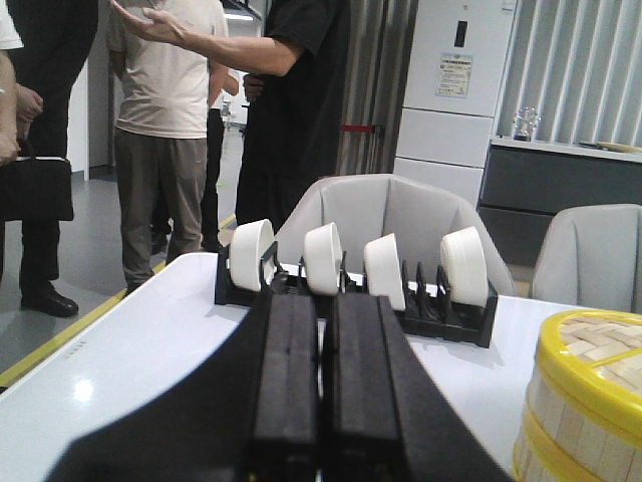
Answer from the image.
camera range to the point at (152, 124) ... 210 centimeters
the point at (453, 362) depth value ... 64 centimeters
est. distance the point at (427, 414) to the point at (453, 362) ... 61 centimeters
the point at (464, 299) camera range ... 70 centimeters
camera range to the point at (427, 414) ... 8 centimeters
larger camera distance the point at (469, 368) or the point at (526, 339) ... the point at (526, 339)
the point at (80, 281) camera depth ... 269 centimeters
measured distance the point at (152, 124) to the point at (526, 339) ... 180 centimeters
